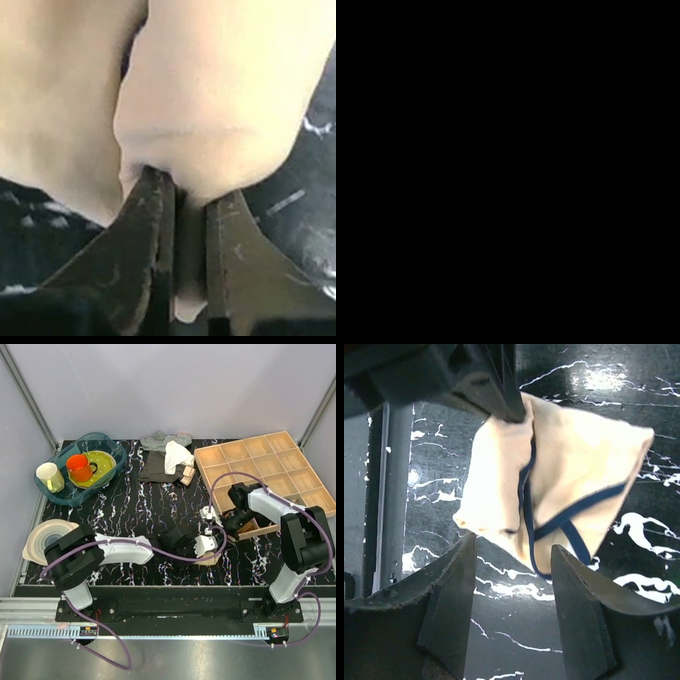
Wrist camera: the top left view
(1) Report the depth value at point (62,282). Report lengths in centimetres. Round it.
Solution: I'd estimate 9 centimetres.
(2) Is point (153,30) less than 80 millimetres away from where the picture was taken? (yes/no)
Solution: no
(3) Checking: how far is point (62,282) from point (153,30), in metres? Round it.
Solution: They're about 0.05 metres apart.
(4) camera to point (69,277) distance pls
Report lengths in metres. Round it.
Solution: It's 0.09 metres away.
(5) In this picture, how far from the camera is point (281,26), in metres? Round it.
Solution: Its depth is about 0.12 metres.
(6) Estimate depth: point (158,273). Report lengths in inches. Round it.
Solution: The depth is 4 inches.
